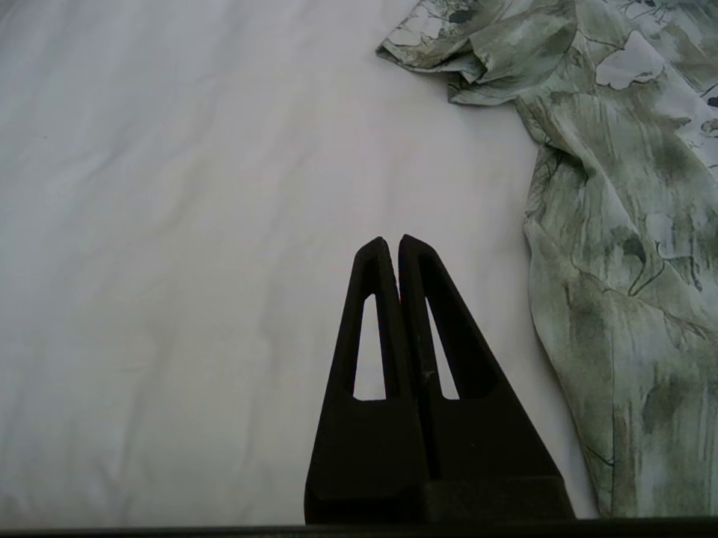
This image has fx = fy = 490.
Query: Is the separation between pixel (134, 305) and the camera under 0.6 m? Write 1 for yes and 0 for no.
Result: 1
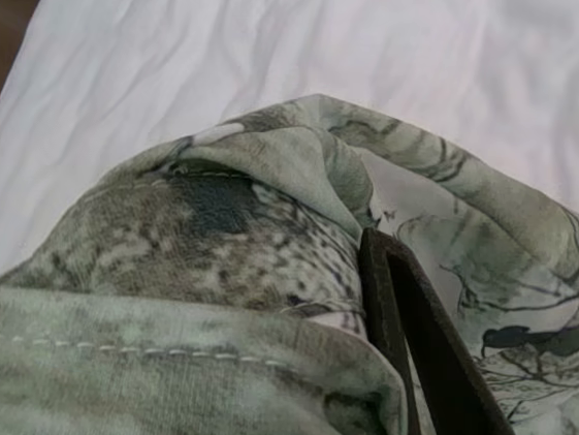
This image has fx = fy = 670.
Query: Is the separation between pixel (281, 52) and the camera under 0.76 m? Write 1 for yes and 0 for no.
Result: 1
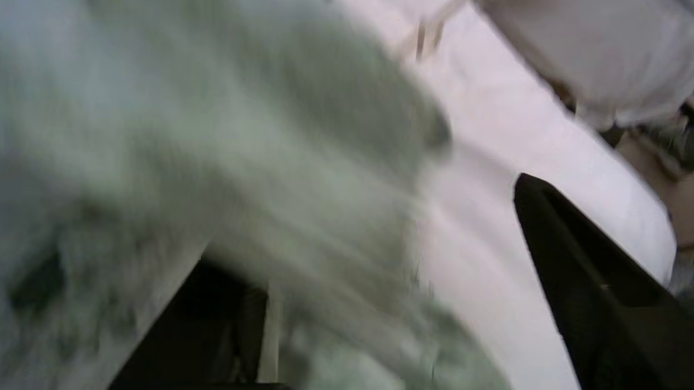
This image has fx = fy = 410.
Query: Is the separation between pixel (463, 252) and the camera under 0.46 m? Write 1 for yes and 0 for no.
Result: 1
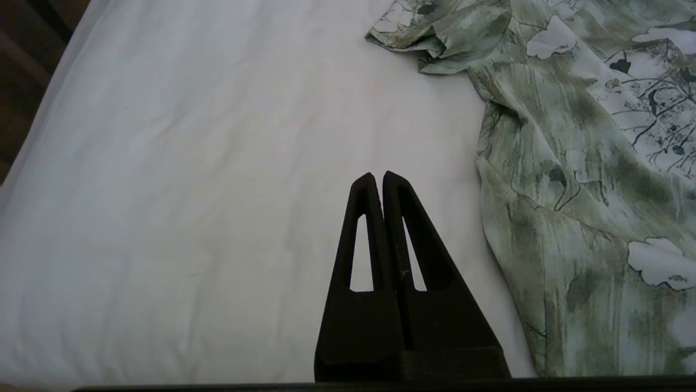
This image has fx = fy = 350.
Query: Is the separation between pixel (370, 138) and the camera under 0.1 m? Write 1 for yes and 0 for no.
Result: 0
